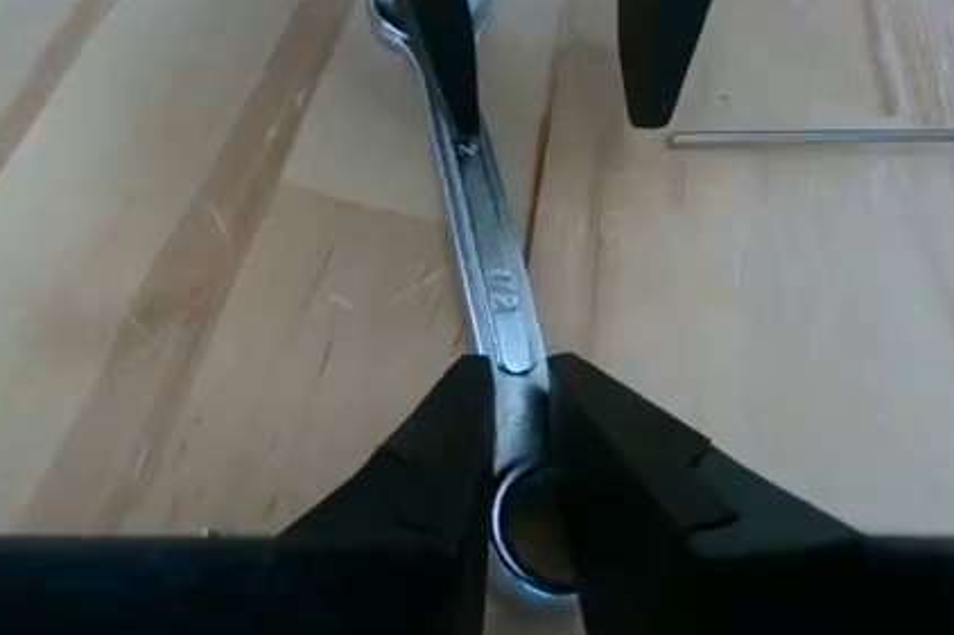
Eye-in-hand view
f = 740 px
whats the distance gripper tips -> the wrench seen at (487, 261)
2.1 centimeters

